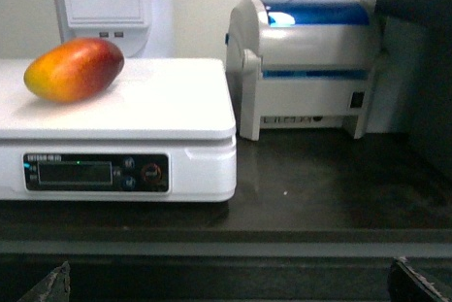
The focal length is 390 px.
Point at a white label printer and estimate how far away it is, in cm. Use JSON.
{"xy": [307, 64], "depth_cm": 48.8}
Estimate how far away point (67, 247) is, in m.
0.376
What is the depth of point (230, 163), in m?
0.365
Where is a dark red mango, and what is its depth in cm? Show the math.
Position in the image: (76, 68)
Opposite edges: (62, 45), (88, 98)
Apparent span = √((88 - 62)² + (98 - 45)²) = 59 px
Real span ≈ 5.7 cm
Depth = focal length · real span / apparent span = 390 · 5.7 / 59 = 37.7 cm
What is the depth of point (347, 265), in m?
0.385
